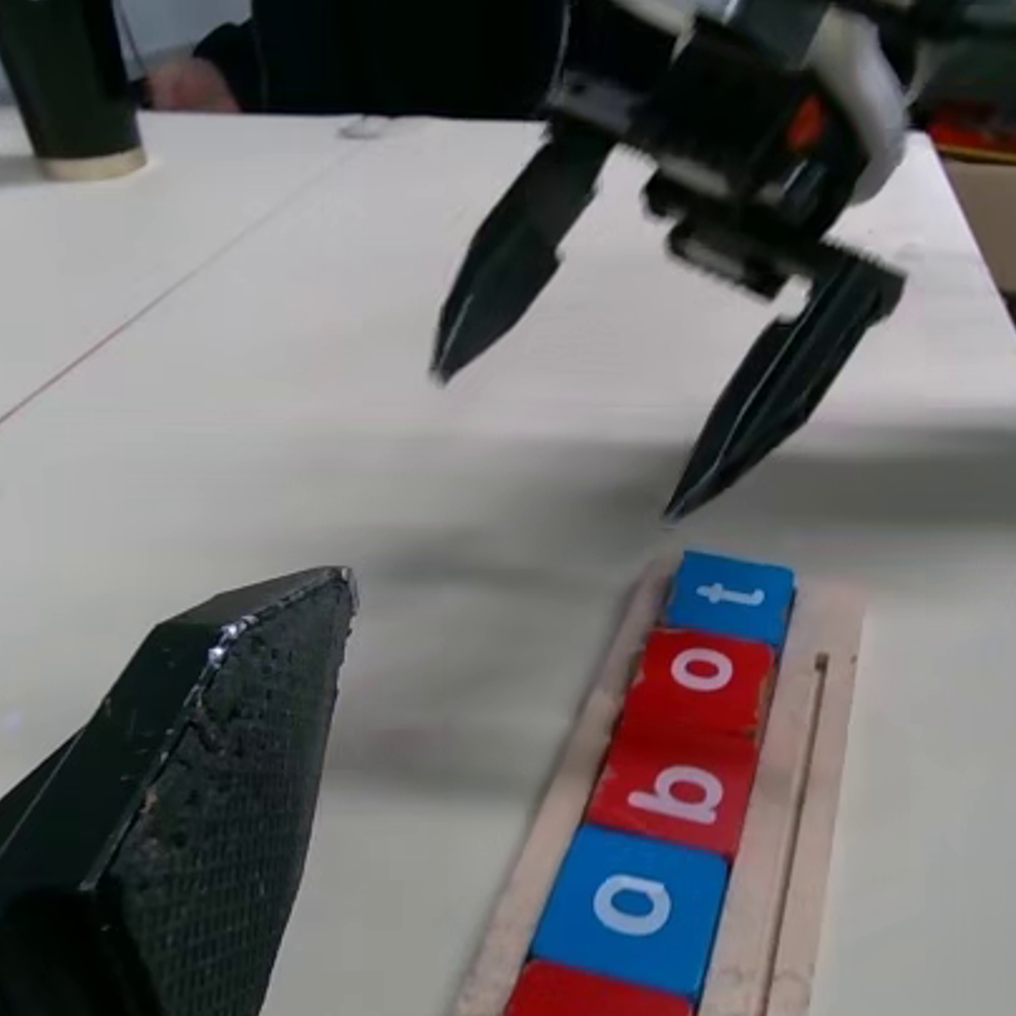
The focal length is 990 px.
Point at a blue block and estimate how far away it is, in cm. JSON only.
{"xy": [635, 904], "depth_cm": 19.0}
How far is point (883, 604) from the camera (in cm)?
28.3
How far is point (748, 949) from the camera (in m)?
0.19
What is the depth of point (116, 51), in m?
0.60
